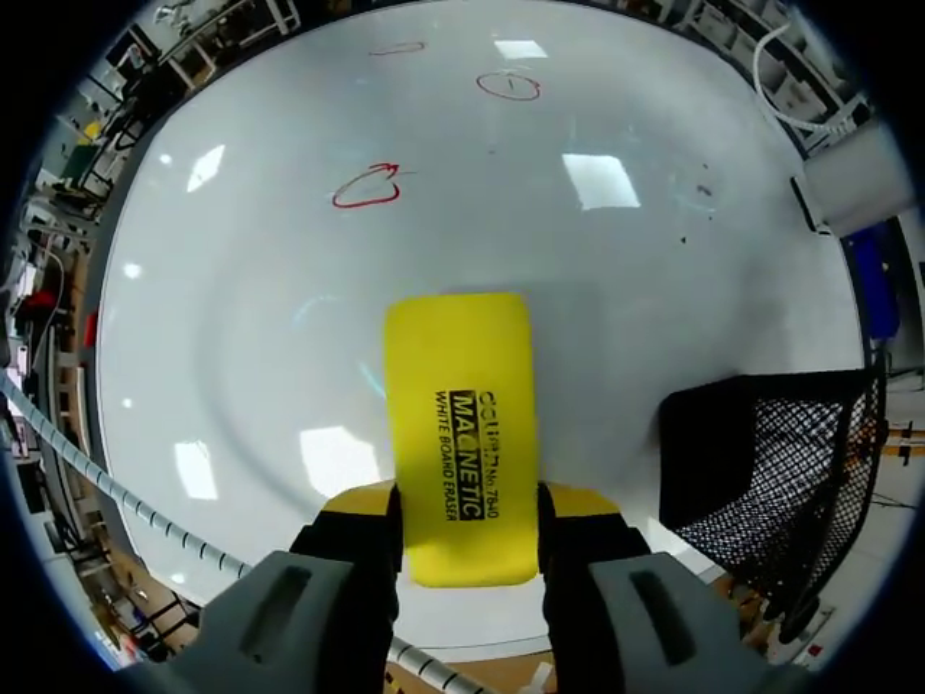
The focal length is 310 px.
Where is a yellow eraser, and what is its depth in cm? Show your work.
Position in the image: (457, 347)
Edges: (394, 445), (535, 436)
Size in the image = √((535 − 394)² + (445 − 436)²) = 141 px
Physical size ≈ 4.3 cm
Distance = focal length × physical size / size in the image = 310 × 4.3 / 141 = 9.5 cm
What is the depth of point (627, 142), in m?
0.135
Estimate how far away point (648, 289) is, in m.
0.126
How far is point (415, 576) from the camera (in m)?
0.084
